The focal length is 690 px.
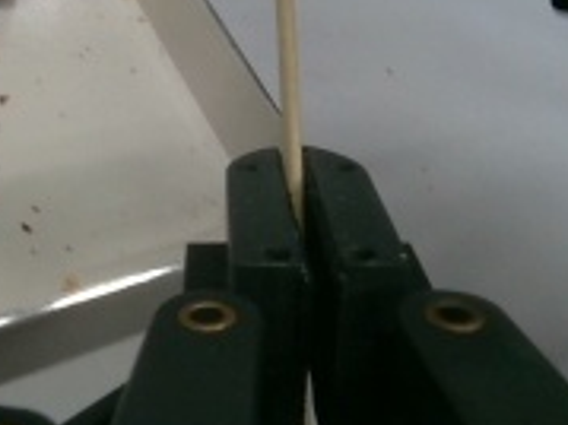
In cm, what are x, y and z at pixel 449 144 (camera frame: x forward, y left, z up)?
(24.2, -5.6, 2.4)

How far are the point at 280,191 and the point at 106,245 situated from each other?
7.1 cm

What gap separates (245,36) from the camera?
22.0 centimetres

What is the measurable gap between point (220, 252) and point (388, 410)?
0.091 feet

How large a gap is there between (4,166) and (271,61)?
10.0cm

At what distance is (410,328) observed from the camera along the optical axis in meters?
0.069

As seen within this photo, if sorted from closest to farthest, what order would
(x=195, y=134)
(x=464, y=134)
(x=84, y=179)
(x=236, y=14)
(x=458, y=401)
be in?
(x=458, y=401)
(x=84, y=179)
(x=195, y=134)
(x=236, y=14)
(x=464, y=134)

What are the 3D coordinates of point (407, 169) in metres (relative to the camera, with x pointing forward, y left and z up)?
(0.222, -0.039, 0.014)

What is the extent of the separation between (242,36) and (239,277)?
15.7 centimetres

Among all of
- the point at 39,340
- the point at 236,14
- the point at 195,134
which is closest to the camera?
the point at 39,340

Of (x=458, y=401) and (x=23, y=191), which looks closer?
(x=458, y=401)

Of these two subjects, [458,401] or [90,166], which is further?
[90,166]

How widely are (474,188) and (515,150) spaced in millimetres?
37

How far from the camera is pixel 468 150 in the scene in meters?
0.245

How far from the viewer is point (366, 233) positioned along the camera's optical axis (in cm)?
8.1

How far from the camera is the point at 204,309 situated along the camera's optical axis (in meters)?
0.071

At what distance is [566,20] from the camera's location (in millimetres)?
352

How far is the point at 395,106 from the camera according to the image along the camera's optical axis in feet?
0.783

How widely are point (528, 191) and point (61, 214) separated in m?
0.167

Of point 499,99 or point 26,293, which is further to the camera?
point 499,99

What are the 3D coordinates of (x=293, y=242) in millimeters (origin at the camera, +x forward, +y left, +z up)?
(81, -1, -3)

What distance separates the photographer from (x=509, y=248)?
0.225m

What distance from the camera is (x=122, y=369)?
14.0 cm
